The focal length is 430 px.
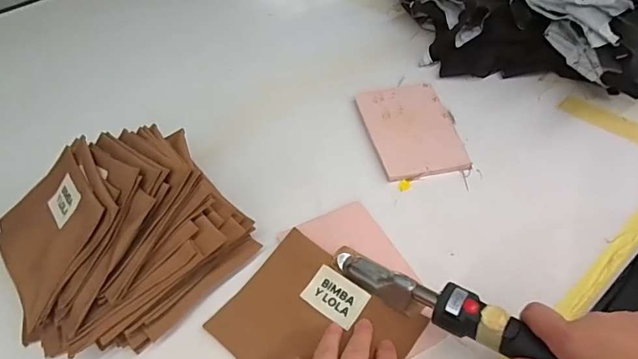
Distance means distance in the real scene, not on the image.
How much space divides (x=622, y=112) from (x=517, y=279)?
0.33m

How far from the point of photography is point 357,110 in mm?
611

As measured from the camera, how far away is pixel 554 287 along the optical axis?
40.8 centimetres

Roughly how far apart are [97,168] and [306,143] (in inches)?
9.99

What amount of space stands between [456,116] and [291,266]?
0.32m

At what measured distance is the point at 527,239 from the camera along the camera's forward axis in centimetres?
45.4

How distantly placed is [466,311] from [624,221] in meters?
0.25

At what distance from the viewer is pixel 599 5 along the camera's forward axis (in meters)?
0.52

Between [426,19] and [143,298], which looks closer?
[143,298]

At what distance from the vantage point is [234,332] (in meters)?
0.41

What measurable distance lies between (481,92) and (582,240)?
0.865 ft

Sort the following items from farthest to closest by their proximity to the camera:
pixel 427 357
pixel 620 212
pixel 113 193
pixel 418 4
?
pixel 418 4, pixel 620 212, pixel 113 193, pixel 427 357

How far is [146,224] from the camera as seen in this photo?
395 millimetres

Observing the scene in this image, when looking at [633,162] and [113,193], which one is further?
[633,162]

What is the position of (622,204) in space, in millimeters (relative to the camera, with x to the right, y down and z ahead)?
(335, 28, 470)

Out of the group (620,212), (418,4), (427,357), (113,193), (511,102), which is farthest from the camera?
(418,4)

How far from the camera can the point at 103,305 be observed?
37.8 cm

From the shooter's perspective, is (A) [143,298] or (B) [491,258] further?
(B) [491,258]

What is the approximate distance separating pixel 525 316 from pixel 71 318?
0.39 metres

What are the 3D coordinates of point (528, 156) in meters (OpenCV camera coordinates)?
(0.263, -0.029, 0.533)

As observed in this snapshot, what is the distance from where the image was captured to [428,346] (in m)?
0.38

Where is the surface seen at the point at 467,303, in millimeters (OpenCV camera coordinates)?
(119, 100, 343)

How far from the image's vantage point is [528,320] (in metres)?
0.32
